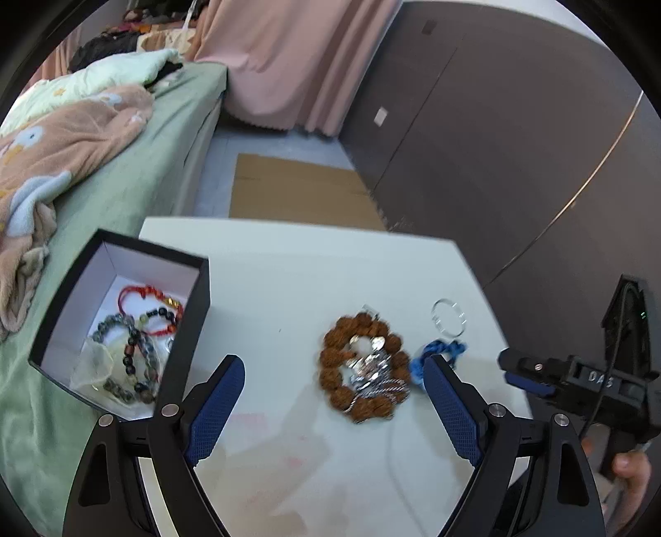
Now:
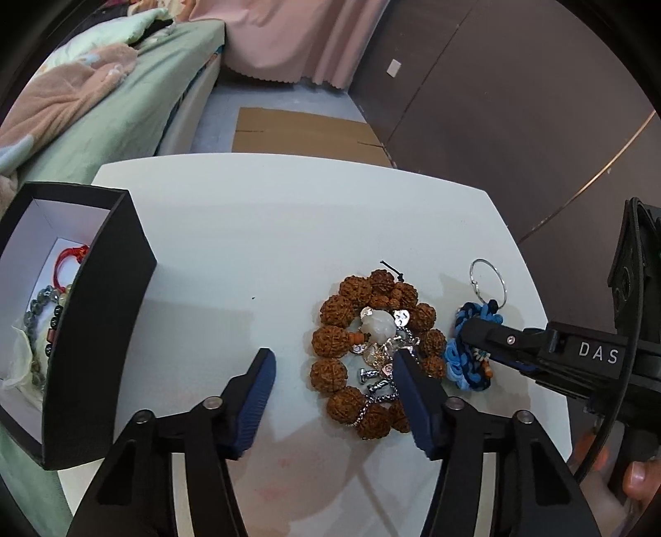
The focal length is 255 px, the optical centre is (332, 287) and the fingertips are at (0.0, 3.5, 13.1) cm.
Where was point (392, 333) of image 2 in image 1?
[371, 352]
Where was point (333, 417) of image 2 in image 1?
[334, 405]
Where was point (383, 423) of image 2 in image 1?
[366, 408]
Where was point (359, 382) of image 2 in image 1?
[350, 384]
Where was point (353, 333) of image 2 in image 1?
[345, 352]
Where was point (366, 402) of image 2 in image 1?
[355, 396]
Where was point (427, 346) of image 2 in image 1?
[396, 361]
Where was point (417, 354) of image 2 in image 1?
[389, 366]
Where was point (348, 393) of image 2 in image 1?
[343, 389]
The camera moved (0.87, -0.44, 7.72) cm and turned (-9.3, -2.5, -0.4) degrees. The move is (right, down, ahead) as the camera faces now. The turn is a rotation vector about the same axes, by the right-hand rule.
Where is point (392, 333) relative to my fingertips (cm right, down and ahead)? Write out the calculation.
Match in image 1: (371, 352)
Lens distortion: too large to triangulate
Depth by eye ≈ 13.0 cm
Right of the camera = (x − centre x) × depth ÷ focal length = (392 − 332) × 13.0 ÷ 255 = 3.1 cm
Down from the camera = (y − centre y) × depth ÷ focal length = (333 − 287) × 13.0 ÷ 255 = 2.3 cm
Offset = (right, down, depth) − fingertips = (3.1, 2.3, 13.0) − (0.0, 3.5, 13.1) = (3.1, -1.2, -0.1) cm
Is that point where the fingertips would close? maybe
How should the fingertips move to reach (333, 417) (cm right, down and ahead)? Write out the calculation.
Match in image 1: (334, 405)
Lens distortion: small
With the camera's turn undone = (334, 405) rotated by (9.3, 2.5, 0.4) degrees = (344, 358)
Disparity in y = 358 − 417 = -59 px
Pixels from centre = 358 − 287 = 71 px
Depth = (focal length × move down − pixels from centre × move ahead) ÷ disparity = (255 × (-0.44) − 71 × 7.72) ÷ (-59) = (-112.2 − 548.12) ÷ (-59) = -660.32 ÷ (-59) = 11.2 cm
Right of the camera ≈ 0.0 cm
Down from the camera ≈ 6.3 cm
Offset = (right, down, depth) − fingertips = (0.0, 6.3, 11.2) − (0.0, 3.5, 13.1) = (0.0, 2.8, -1.9) cm
Is that point where the fingertips would close? no
